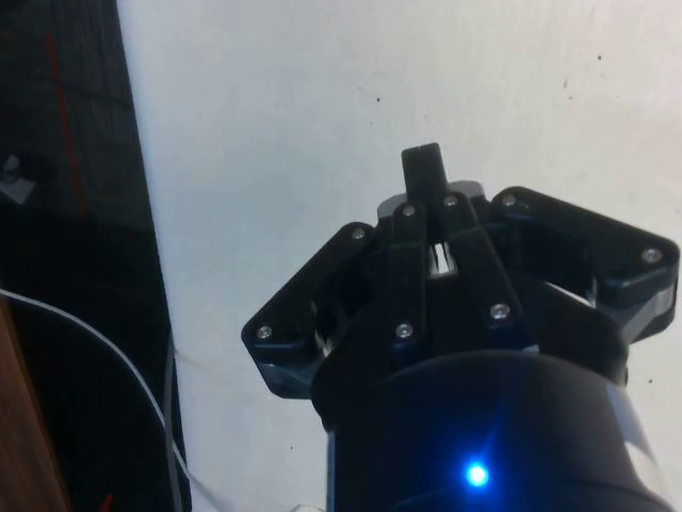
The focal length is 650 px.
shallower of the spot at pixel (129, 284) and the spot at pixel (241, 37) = The spot at pixel (241, 37).
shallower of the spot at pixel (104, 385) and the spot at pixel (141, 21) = The spot at pixel (141, 21).
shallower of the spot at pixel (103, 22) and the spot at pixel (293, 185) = The spot at pixel (293, 185).
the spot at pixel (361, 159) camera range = 17.9 inches.
